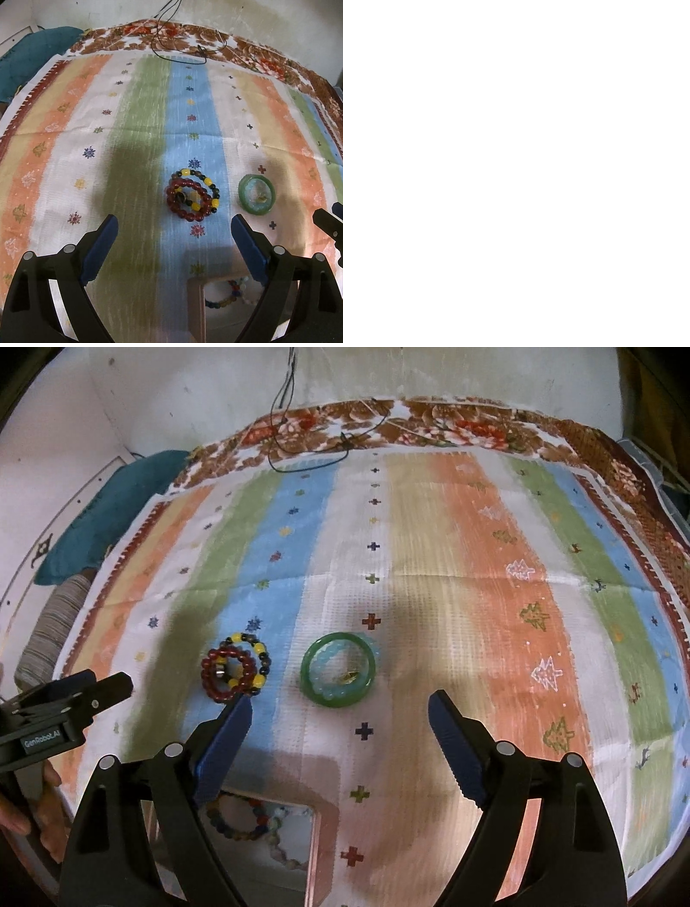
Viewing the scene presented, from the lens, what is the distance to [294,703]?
0.798 ft

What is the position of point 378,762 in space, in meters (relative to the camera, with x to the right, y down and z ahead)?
(0.029, 0.112, 0.201)

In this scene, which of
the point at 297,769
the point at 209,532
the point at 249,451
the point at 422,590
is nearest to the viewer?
the point at 297,769

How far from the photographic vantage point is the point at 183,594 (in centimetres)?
36.0

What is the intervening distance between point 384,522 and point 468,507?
0.144m

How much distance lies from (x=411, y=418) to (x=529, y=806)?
84.2 centimetres

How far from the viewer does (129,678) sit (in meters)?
0.133

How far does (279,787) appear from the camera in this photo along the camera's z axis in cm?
20.2

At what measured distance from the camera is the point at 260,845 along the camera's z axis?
0.168m

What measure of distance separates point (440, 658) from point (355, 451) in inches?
21.40

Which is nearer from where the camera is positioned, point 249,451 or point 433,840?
point 433,840

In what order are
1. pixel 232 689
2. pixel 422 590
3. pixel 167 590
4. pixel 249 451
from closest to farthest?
1. pixel 232 689
2. pixel 422 590
3. pixel 167 590
4. pixel 249 451

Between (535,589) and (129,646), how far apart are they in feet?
1.921

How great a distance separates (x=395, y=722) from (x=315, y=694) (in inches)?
3.08

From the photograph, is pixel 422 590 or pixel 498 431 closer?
pixel 422 590

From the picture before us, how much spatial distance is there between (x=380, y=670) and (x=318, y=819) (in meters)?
0.148

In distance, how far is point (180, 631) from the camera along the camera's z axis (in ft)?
1.051

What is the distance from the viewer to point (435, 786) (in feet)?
0.585

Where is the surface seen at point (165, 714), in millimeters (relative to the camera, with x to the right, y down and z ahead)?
(-213, 101, 252)

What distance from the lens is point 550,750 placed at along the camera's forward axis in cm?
16.8

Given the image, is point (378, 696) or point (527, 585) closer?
point (378, 696)

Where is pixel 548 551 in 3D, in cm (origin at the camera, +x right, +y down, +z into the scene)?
(29.3, -11.1, 28.6)

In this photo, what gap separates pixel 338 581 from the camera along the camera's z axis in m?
0.313
